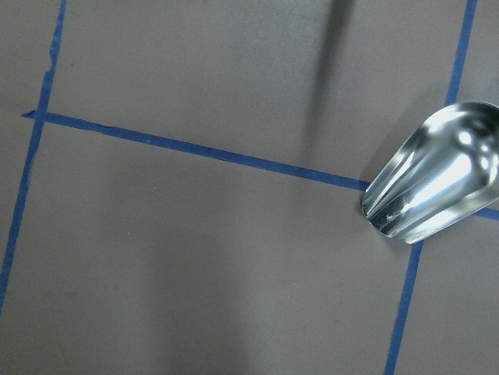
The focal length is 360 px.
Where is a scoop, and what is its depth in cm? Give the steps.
Location: (440, 177)
Edges: (415, 131), (462, 218)
Apparent size = sqrt((462 - 415)^2 + (218 - 131)^2) = 99 px
Physical size: about 9.3 cm
Distance = focal length * physical size / apparent size = 360 * 9.3 / 99 = 33.8 cm
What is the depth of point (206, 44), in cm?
36.4
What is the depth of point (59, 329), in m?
0.367
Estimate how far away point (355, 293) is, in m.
0.364
